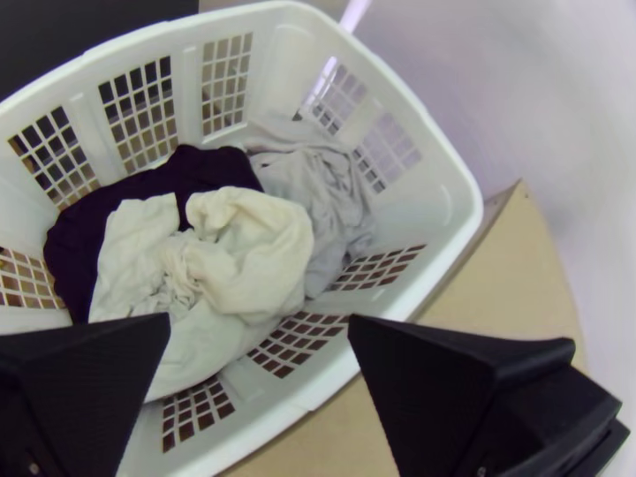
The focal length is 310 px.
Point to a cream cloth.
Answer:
[253, 255]

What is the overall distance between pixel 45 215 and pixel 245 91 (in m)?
0.38

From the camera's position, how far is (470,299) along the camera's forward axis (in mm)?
293

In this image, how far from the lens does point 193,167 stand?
442 mm

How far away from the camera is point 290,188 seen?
16.20 inches

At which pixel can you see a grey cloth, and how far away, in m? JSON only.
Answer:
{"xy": [322, 189], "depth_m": 0.421}

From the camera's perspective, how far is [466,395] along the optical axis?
54 mm

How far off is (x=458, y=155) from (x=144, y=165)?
473 millimetres

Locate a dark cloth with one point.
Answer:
(110,208)

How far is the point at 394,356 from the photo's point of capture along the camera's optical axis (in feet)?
0.28

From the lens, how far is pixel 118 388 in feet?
0.20

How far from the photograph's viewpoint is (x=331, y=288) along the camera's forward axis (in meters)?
0.39

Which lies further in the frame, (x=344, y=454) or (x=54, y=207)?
(x=54, y=207)

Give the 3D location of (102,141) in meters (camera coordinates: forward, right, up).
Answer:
(0.322, -0.285, 0.136)

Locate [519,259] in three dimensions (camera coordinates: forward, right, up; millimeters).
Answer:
(350, 280, -26)

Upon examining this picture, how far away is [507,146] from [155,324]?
588 mm

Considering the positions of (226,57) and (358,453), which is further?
(226,57)

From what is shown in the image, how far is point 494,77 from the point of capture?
40.2 cm

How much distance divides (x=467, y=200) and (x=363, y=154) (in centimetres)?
17.7

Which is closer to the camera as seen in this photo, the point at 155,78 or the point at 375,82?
the point at 155,78
